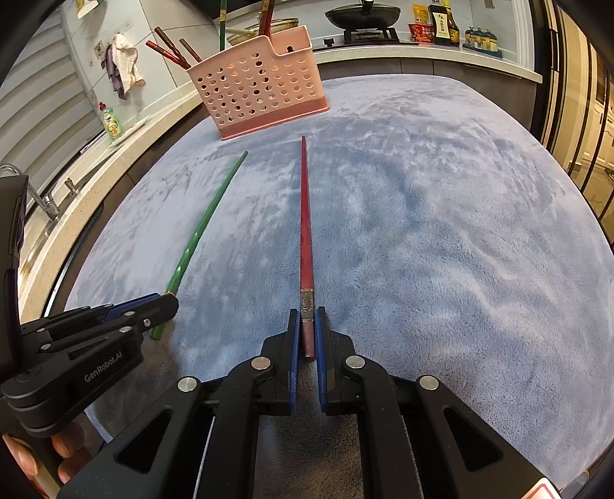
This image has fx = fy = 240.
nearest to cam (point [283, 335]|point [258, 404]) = point [258, 404]
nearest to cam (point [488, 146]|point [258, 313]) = point [258, 313]
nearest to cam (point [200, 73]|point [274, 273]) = point [274, 273]
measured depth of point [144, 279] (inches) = 7
